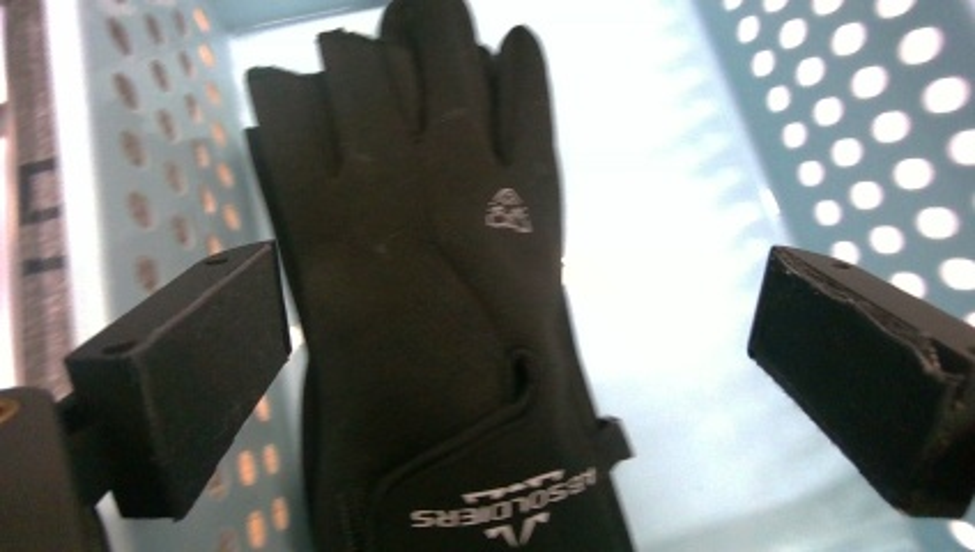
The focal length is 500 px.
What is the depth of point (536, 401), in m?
0.134
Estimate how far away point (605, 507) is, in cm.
14.1
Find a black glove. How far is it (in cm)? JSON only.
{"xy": [461, 449], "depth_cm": 12.8}
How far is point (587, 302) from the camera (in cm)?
17.7
